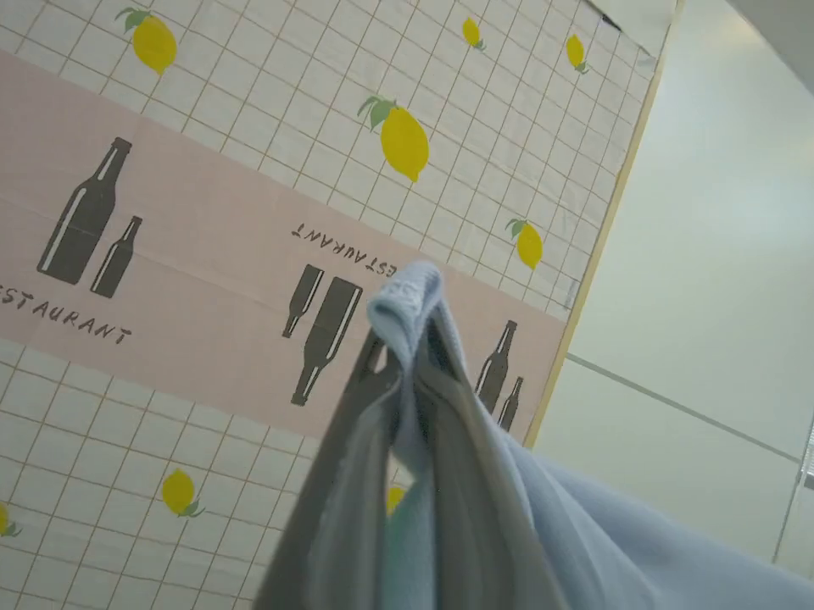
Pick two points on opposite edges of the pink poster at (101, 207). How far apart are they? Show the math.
Real size ≈ 31.1 cm
Edge pixels: (36, 348), (143, 118)
Apparent size = √((143 − 36)² + (348 − 118)²) = 254 px
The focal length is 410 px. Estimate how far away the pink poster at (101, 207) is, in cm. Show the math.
Distance from the camera = focal length × real size / apparent size = 410 × 31.1 / 254 = 50.2 cm
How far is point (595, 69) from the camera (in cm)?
74.3
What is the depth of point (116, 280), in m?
0.508
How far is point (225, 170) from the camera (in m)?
0.546
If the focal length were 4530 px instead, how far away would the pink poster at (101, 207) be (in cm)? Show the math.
Distance from the camera = focal length × real size / apparent size = 4530 × 31.1 / 254 = 554.7 cm
